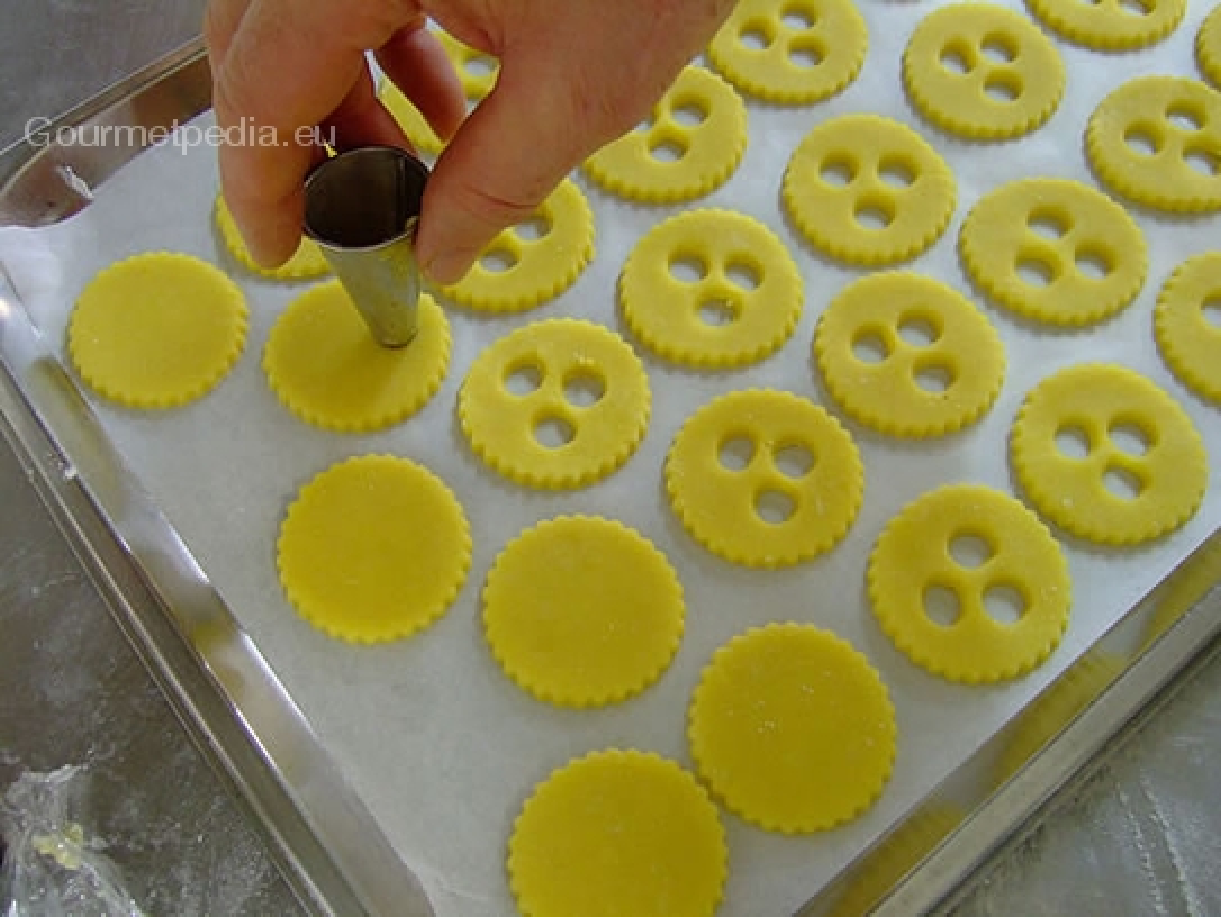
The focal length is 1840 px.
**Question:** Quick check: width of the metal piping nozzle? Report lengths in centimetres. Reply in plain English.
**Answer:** Probably around 2.4 cm.

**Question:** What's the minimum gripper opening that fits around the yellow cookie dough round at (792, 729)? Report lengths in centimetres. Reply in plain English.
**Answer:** It measures about 4.9 cm.

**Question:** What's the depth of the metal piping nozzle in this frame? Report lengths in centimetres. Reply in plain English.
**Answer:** I'd say 43.6 cm.

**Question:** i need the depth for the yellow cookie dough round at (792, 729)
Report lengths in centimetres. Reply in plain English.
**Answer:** That's 41.6 cm.

